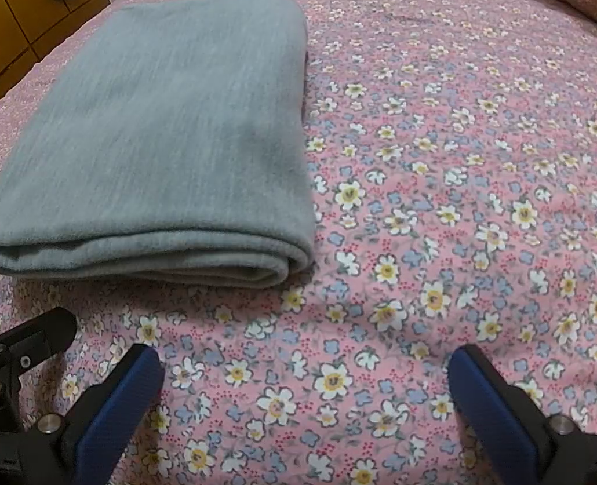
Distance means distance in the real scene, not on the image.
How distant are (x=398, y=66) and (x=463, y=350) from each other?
172 mm

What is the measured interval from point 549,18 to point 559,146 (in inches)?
8.33

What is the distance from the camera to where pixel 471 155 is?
0.142 metres

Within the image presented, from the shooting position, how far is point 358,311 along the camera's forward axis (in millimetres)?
115

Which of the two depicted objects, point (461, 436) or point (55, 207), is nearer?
point (461, 436)

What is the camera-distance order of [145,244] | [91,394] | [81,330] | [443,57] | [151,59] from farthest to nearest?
[443,57] > [151,59] > [81,330] > [145,244] > [91,394]

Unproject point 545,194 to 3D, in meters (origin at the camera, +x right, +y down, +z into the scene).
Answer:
(0.106, -0.021, 0.124)

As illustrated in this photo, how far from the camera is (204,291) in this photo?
0.422 ft

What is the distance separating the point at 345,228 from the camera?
0.436ft

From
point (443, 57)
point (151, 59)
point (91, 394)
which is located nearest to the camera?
point (91, 394)

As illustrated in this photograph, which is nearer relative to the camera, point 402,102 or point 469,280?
point 469,280

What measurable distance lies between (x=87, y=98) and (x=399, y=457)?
20.8 centimetres

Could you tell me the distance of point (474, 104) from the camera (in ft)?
0.531

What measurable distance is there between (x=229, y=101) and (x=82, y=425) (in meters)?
0.113

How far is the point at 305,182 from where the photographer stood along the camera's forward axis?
0.129m

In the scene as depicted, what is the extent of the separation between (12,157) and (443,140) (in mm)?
220

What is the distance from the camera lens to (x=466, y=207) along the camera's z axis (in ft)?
0.419

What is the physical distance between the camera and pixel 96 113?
0.465 feet

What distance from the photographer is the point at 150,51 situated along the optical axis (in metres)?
0.162

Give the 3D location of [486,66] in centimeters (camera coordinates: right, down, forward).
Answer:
(11.9, -11.1, 18.1)

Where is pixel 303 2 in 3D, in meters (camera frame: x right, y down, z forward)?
(0.004, -0.231, 0.283)

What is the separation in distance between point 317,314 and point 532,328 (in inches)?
2.98

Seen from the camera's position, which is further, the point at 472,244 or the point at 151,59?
the point at 151,59
